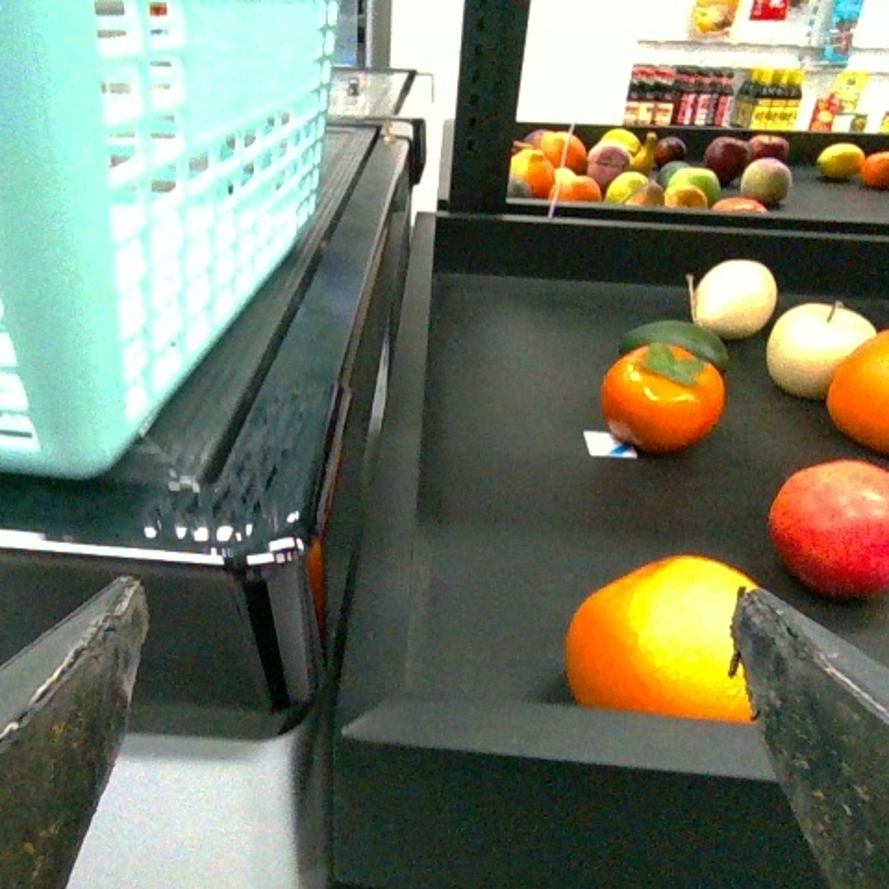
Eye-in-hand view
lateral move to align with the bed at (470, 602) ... Can't see any bed.
the teal basket at (58, 225) horizontal offset from tool tip ... 0.074 m to the left.
